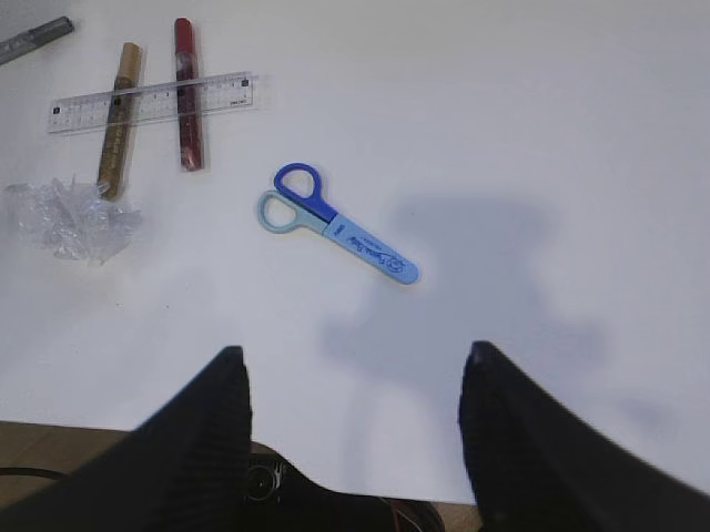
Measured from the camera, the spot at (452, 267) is 35 cm away.
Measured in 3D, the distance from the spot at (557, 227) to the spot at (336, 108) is 18 cm.
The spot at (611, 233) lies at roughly 34 cm from the camera.
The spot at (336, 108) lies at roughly 40 cm from the camera.
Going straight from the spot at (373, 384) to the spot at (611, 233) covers 17 cm.
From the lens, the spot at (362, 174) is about 38 cm away.
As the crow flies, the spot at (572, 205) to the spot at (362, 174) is 14 cm.
